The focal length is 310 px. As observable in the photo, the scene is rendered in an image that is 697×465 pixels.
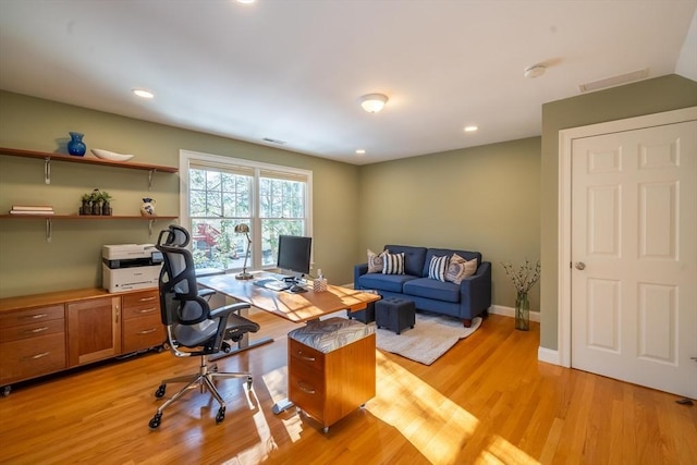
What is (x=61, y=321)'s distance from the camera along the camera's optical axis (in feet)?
8.71

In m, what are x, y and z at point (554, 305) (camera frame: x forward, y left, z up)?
(2.91, -1.94, -0.69)

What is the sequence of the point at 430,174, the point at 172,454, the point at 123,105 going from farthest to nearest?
the point at 430,174, the point at 123,105, the point at 172,454

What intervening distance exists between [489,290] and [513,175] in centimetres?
165

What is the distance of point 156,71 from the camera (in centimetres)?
234

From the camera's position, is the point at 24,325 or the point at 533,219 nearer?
the point at 24,325

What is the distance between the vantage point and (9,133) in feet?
8.94

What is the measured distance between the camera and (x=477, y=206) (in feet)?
15.4

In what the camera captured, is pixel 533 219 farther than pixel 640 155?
Yes

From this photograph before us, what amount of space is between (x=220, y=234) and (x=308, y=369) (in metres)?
2.74

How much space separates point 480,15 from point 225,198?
355 cm

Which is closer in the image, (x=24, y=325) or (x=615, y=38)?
(x=615, y=38)

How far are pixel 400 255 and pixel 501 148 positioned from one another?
2.17 m

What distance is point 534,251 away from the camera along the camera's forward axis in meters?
4.20

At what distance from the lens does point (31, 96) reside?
281cm

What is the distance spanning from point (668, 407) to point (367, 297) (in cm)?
229

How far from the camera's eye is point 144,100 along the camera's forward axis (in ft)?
9.50

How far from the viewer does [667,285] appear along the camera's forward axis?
2434 mm

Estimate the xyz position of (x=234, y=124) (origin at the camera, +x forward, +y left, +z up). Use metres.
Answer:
(3.62, 1.33, 1.26)

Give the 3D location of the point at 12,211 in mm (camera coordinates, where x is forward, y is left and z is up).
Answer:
(2596, 2818, 174)

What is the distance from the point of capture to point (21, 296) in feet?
9.11

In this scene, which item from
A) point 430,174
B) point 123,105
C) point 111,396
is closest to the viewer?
point 111,396

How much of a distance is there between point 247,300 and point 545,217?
2787 mm
